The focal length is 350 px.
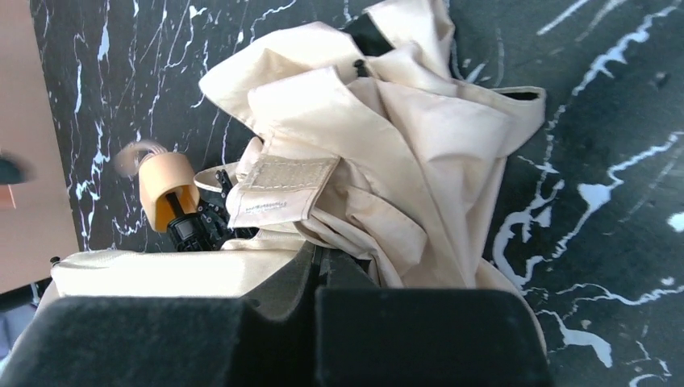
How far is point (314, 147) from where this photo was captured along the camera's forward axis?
0.11 m

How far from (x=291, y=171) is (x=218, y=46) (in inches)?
4.21

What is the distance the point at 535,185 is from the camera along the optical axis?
4.42 inches

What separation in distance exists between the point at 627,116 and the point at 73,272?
0.21 m

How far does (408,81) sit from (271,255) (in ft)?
0.25

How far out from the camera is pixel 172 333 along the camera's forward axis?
1.21 inches

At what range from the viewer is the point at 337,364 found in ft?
0.10

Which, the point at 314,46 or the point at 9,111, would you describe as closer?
the point at 314,46

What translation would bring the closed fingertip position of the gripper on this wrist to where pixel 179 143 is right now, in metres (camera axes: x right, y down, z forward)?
(-0.095, -0.051, 0.071)

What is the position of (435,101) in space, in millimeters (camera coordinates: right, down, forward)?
(26, -27, 99)

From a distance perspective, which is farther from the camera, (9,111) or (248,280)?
(9,111)

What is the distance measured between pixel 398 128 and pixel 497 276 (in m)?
0.06

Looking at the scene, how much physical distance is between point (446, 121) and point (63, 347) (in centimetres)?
9.3

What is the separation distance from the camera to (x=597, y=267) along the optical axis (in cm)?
10.8

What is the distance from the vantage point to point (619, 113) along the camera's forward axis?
0.10 meters

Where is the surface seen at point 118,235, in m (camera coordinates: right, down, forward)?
(-0.197, 0.033, 0.306)

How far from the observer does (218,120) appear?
0.635 ft

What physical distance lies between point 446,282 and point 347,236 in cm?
3.3

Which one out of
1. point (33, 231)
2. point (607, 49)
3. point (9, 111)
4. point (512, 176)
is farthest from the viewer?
point (33, 231)

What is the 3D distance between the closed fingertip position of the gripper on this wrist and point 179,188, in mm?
93

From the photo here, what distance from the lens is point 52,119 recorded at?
331mm

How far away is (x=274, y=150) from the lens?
0.382 feet

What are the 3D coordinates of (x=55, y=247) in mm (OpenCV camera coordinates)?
(-297, 53, 357)

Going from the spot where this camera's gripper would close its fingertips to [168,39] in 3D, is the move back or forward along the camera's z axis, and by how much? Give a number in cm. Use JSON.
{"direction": "forward", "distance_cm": 5.2}

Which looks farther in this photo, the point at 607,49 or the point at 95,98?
the point at 95,98

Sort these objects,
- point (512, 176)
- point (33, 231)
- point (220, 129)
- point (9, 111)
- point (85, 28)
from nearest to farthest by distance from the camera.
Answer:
point (512, 176) < point (220, 129) < point (85, 28) < point (9, 111) < point (33, 231)

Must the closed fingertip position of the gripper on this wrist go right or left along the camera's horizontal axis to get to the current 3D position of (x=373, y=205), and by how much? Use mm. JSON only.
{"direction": "right", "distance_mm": 17}
